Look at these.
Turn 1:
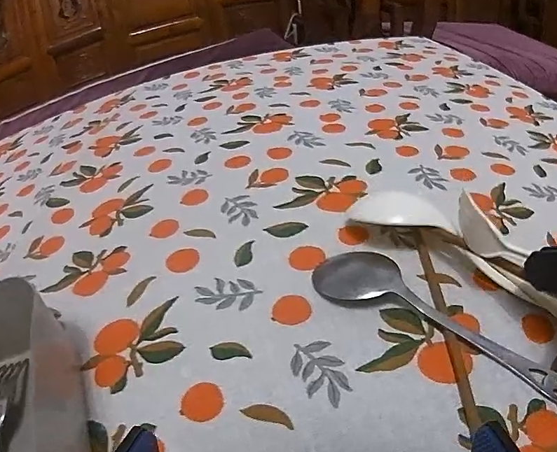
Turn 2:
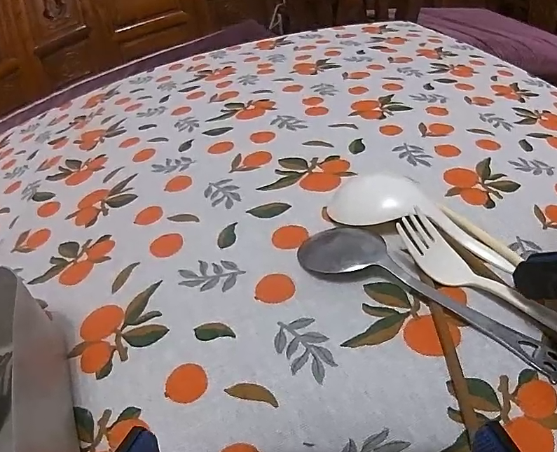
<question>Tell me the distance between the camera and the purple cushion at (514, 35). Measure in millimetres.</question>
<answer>Approx. 904 mm.</answer>
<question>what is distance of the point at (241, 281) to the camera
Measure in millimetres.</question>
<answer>Approx. 230 mm.</answer>
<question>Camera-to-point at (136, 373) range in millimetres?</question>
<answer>Approx. 193 mm.</answer>
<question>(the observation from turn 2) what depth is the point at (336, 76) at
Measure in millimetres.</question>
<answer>Approx. 456 mm.</answer>
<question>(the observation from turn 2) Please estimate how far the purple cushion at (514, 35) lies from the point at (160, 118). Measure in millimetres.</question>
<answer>Approx. 932 mm.</answer>
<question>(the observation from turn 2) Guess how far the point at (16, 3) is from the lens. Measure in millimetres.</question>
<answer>Approx. 945 mm.</answer>
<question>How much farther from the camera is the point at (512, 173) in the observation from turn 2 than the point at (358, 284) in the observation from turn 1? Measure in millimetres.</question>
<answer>57 mm.</answer>
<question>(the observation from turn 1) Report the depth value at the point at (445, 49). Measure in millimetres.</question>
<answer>Approx. 607 mm.</answer>
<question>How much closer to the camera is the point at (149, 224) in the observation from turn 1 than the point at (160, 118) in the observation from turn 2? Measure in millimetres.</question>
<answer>127 mm.</answer>
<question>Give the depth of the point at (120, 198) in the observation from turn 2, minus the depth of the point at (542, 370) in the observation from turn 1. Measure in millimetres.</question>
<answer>144 mm.</answer>
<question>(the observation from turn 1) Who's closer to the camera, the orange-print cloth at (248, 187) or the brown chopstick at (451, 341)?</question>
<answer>The brown chopstick.</answer>
